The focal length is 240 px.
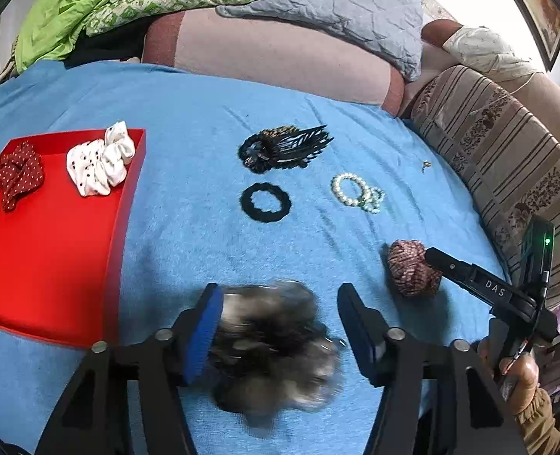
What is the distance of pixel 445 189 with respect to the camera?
0.470 m

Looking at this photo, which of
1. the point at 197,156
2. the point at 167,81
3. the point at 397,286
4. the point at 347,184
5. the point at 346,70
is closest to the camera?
the point at 397,286

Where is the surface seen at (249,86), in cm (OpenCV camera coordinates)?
(-6.9, -31.4, 45.5)

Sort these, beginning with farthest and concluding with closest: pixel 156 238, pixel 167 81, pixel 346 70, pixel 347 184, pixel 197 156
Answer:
pixel 346 70 → pixel 167 81 → pixel 347 184 → pixel 197 156 → pixel 156 238

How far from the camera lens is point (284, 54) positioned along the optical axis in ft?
1.558

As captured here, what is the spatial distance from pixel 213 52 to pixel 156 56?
14.8cm

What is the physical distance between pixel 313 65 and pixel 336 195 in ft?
1.413

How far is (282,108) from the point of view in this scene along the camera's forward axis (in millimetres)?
422

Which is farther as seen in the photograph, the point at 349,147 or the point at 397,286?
the point at 349,147

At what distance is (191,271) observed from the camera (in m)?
0.186

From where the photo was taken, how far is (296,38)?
1.501 ft

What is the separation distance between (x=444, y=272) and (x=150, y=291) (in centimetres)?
27.6

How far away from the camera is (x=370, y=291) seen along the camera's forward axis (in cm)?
23.2

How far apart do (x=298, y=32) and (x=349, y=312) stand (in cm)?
64.9

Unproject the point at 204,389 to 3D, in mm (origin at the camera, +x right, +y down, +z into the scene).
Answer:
(-54, 115, 132)

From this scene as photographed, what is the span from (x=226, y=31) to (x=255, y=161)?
0.413 metres

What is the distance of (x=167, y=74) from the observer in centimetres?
39.7

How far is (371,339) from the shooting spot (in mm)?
70

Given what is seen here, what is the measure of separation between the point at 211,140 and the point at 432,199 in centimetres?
42.5

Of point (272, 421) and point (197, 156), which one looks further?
point (197, 156)

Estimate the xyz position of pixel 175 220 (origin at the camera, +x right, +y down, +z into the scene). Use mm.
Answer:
(-100, -7, 211)

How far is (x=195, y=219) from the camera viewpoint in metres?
0.219

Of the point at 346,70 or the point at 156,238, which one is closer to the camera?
the point at 156,238
